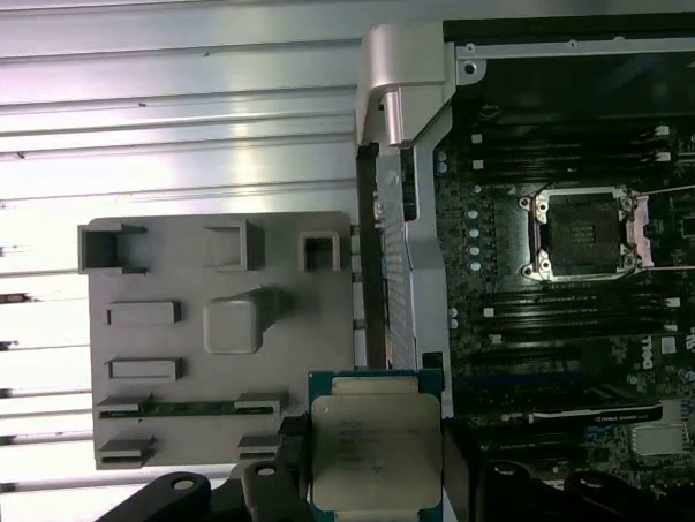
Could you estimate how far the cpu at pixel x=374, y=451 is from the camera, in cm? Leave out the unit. 14.5
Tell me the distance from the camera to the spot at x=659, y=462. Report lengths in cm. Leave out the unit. 37.0
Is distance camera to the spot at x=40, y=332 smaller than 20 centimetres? no
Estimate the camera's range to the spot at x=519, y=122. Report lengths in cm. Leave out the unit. 36.6
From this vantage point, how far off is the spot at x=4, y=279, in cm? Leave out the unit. 38.2
